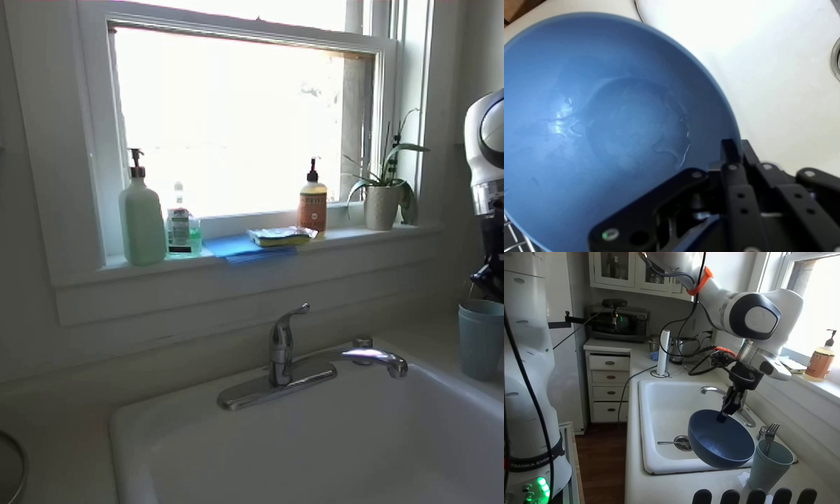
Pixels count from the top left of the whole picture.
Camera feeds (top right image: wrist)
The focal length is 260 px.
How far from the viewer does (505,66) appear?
0.17 m

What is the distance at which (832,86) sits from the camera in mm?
480

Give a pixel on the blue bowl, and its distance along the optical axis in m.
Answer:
(614,115), 0.223 m

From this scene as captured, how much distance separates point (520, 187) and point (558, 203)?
2.9 cm

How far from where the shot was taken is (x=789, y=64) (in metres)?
0.48

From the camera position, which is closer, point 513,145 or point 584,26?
point 584,26

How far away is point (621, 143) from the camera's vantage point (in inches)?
9.01

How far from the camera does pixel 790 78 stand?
0.49 meters

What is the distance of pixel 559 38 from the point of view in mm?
170

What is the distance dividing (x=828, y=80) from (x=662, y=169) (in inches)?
16.57

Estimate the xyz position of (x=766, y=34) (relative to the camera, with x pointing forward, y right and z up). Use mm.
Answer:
(482, 181, 176)

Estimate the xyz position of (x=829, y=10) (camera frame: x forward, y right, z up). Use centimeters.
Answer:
(46.7, 29.7, 21.7)

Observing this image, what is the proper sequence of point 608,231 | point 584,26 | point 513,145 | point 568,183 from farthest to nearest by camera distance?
1. point 568,183
2. point 513,145
3. point 584,26
4. point 608,231

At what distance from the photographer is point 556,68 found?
0.19m

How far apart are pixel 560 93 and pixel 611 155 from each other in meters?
0.07

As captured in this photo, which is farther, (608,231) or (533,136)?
(533,136)

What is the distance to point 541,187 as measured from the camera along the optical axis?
8.12 inches

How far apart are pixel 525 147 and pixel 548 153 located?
0.056ft
